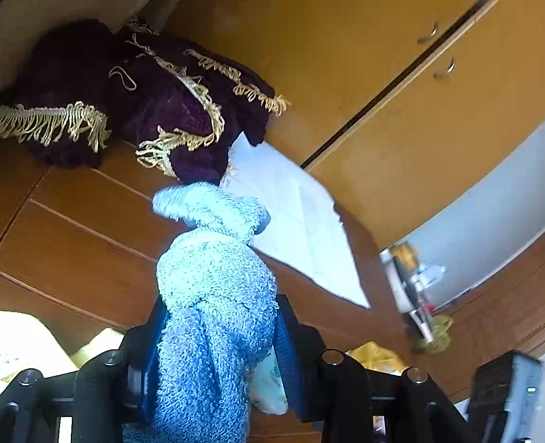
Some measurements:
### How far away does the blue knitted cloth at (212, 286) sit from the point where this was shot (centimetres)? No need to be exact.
11 cm

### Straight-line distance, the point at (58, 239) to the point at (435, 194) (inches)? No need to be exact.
32 in

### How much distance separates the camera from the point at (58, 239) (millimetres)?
160 mm

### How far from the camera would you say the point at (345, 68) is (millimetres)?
473 mm

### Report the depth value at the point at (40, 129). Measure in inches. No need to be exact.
7 in

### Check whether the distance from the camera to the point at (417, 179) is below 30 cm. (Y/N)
N

